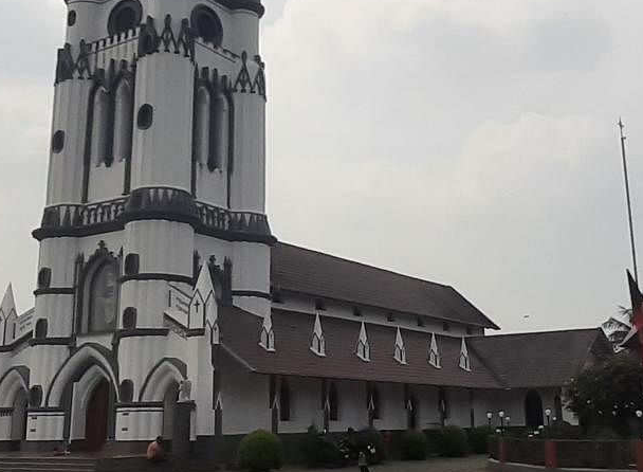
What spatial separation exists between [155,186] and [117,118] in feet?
15.3

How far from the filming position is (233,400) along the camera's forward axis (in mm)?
31941

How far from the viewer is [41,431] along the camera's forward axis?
34317 mm

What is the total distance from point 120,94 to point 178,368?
12.6 m

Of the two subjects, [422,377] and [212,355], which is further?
[422,377]

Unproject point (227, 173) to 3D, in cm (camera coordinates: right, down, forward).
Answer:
(-407, -283, 3828)

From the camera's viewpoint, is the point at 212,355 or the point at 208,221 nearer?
the point at 212,355

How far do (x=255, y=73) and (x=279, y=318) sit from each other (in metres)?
11.4

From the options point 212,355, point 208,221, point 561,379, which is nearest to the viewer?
point 212,355

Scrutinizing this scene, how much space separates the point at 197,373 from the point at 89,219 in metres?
9.21

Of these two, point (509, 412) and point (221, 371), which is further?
point (509, 412)

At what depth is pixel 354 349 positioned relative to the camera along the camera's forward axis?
37.9 metres

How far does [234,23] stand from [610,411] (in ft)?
80.3

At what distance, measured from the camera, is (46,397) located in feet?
113

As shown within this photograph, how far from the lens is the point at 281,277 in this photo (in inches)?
1582

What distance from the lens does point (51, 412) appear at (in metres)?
34.4

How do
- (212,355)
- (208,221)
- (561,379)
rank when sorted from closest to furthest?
1. (212,355)
2. (208,221)
3. (561,379)

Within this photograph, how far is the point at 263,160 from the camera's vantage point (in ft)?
128

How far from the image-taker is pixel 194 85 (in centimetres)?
3684

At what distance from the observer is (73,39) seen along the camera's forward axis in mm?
39006

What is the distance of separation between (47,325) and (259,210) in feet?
31.5

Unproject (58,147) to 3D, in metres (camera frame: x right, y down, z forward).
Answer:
(-11.04, -3.83, 37.64)

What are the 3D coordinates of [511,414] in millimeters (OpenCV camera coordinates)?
(10239, 9574, 45692)
